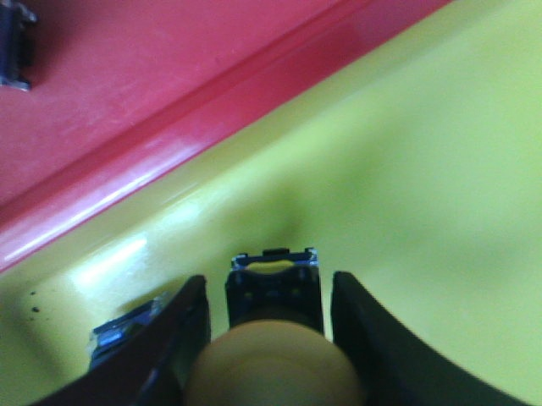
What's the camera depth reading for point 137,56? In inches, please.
6.7 inches
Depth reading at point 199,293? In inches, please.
4.0 inches
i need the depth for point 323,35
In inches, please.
5.7 inches
